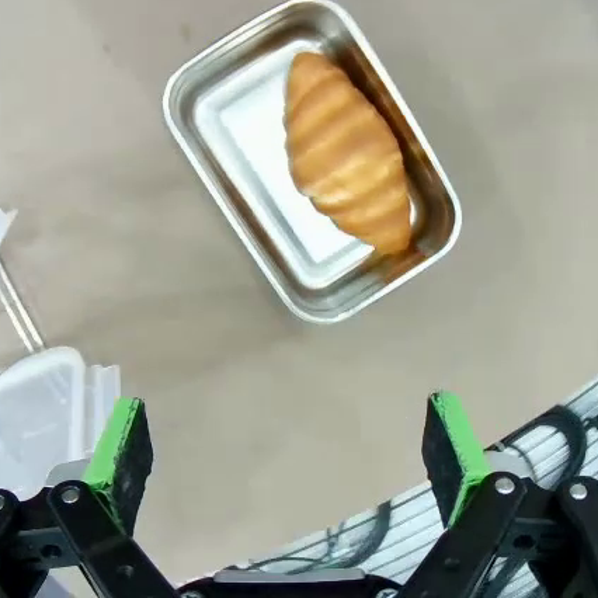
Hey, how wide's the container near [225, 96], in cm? 13.0
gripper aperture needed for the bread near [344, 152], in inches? 2.8
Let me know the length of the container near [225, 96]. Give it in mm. 187
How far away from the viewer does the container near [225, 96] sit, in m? 0.341
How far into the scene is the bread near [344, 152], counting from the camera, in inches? 12.1
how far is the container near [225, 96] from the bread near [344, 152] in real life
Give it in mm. 96
